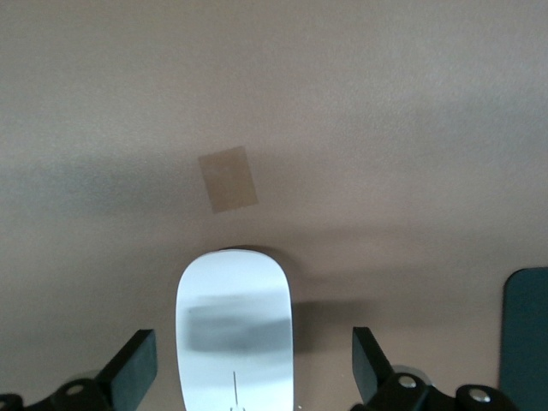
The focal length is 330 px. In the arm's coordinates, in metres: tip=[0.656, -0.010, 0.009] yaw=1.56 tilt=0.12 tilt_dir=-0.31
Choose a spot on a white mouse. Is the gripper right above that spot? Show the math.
White mouse: pixel (235, 325)
Going straight down, the gripper lands at: (255, 334)
Offset right in the image ≈ -0.009 m
Offset up in the image ≈ 0.005 m
Image right, in the arm's axes = (cos(yaw), sin(yaw)) = (cos(1.56), sin(1.56)) = (0.011, 1.000)
Image up, in the arm's axes = (-sin(yaw), cos(yaw)) = (-1.000, 0.011)
Move = offset right × image right + offset up × image up = -0.009 × (0.011, 1.000) + 0.005 × (-1.000, 0.011) = (-0.005, -0.009) m
New position = tip + move = (0.656, -0.010) + (-0.005, -0.009) = (0.651, -0.019) m
Distance to move = √((-0.005)² + (-0.009)²) = 0.010 m
Lined up (within 0.02 m)? 0.010 < 0.02, so yes
